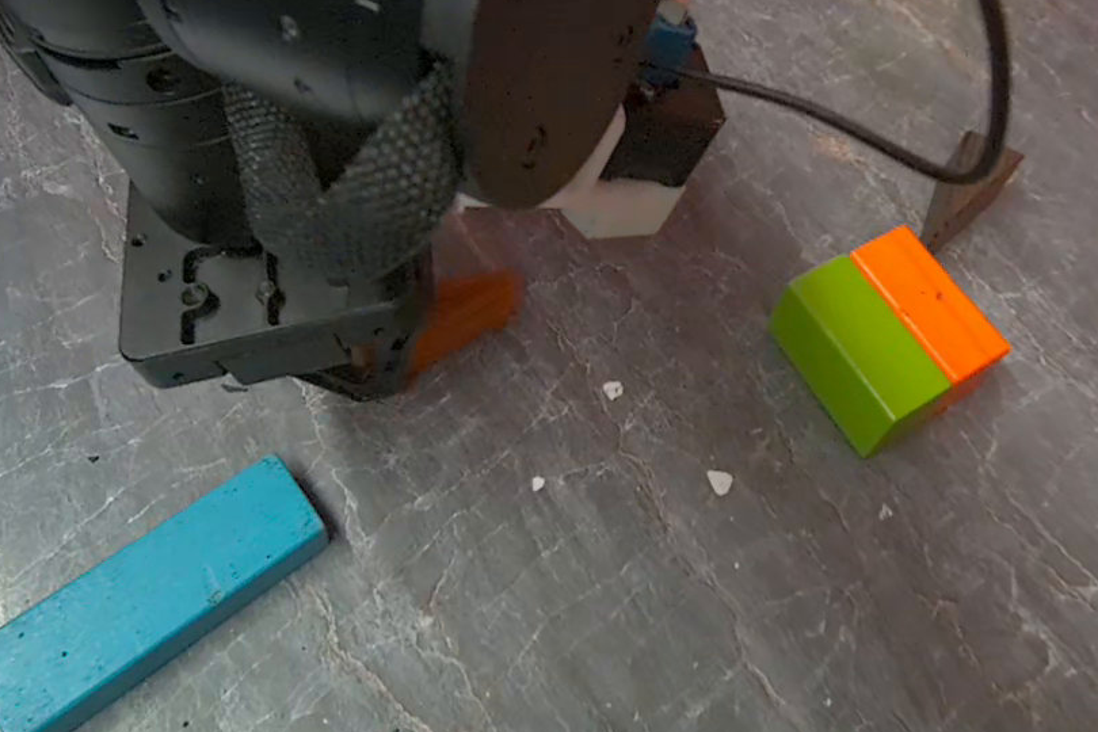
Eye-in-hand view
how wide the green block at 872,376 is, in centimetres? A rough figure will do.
4 centimetres
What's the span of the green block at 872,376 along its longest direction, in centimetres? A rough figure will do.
6 centimetres
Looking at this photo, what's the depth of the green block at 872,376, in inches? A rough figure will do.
12 inches
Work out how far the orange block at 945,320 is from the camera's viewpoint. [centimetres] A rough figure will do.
33 centimetres
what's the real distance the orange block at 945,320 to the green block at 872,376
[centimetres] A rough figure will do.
4 centimetres
